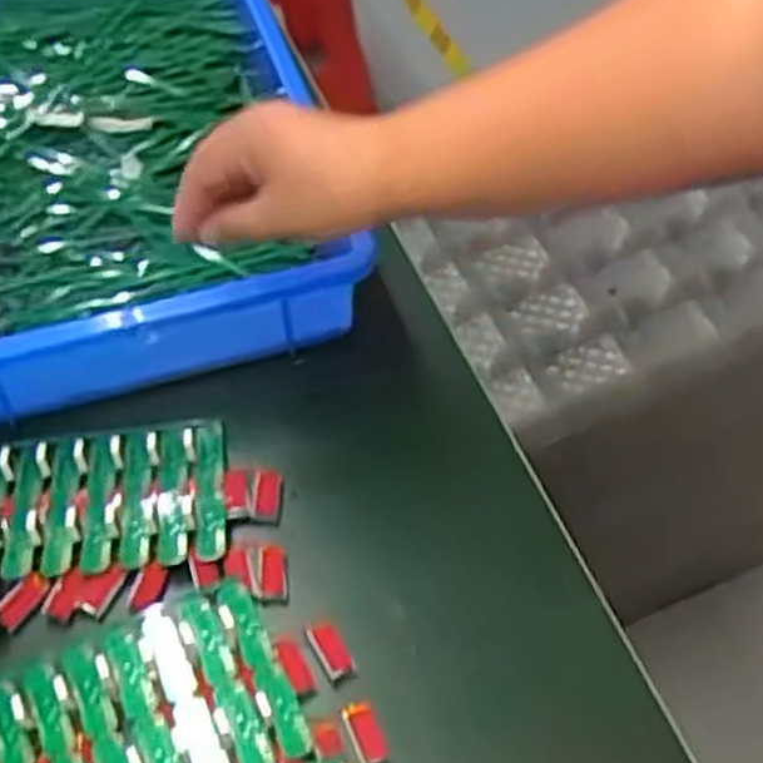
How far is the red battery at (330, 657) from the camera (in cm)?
51.1
